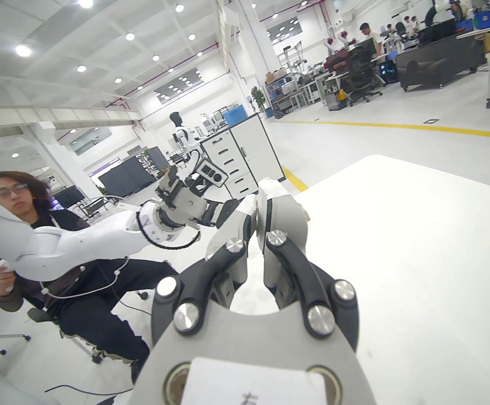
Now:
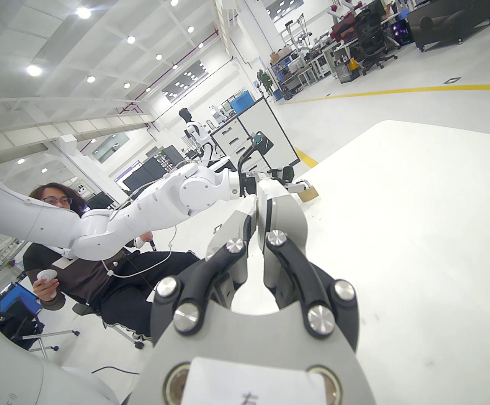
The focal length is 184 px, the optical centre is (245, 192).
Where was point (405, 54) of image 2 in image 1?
[389, 92]
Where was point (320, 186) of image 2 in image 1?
[310, 210]
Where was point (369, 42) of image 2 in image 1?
[358, 77]
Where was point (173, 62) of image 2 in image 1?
[170, 65]
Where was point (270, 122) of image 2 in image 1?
[261, 138]
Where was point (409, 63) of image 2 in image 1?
[393, 100]
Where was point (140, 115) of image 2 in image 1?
[127, 112]
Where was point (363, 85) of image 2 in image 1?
[349, 115]
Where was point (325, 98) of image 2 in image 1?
[314, 122]
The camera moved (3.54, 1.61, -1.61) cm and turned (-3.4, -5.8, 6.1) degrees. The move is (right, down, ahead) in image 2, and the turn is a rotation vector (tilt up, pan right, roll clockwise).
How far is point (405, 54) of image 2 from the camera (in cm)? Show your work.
Match in image 1: (389, 92)
Lens distortion: too large to triangulate
Depth ≈ 302.8 cm
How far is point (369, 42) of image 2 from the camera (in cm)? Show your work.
Match in image 1: (358, 77)
Lens distortion: too large to triangulate
Depth ≈ 325.4 cm
